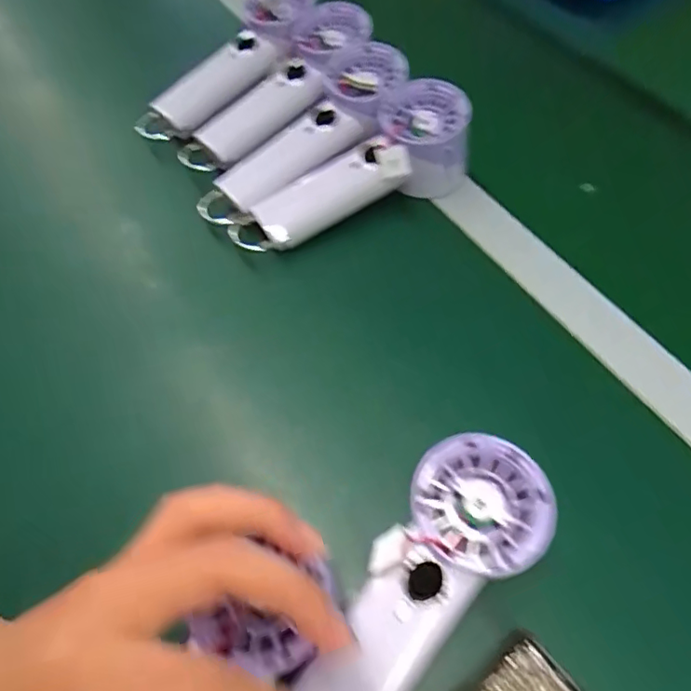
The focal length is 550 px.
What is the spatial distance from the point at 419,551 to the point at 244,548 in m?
0.110

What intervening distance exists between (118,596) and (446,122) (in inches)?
14.17

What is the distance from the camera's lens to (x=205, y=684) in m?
0.167

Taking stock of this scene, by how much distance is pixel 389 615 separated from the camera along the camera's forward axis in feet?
0.850

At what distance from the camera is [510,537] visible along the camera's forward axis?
0.259 metres

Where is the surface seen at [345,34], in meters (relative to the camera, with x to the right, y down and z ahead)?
(0.000, -0.249, 0.438)

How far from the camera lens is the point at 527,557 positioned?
0.248m

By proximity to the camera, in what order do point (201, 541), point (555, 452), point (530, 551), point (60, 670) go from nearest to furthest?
point (60, 670) → point (201, 541) → point (530, 551) → point (555, 452)

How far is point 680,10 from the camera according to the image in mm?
560

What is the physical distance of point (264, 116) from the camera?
1.506 ft

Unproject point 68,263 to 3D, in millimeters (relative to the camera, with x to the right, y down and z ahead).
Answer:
(-1081, -322, 2135)

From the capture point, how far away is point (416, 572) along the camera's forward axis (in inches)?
10.36

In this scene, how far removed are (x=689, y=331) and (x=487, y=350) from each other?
168 millimetres

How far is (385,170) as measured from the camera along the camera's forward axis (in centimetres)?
39.3

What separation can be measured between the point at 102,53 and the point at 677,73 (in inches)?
40.77

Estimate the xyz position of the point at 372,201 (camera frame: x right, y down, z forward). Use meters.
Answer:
(0.021, -0.109, 0.413)

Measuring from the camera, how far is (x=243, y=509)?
0.647ft

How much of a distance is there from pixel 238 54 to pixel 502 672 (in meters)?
0.482

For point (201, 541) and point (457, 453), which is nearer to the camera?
point (201, 541)

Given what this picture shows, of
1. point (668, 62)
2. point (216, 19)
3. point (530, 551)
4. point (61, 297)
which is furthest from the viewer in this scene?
point (61, 297)

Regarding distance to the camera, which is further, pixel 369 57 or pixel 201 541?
pixel 369 57

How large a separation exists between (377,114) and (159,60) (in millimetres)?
787

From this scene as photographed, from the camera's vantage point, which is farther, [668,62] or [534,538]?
[668,62]
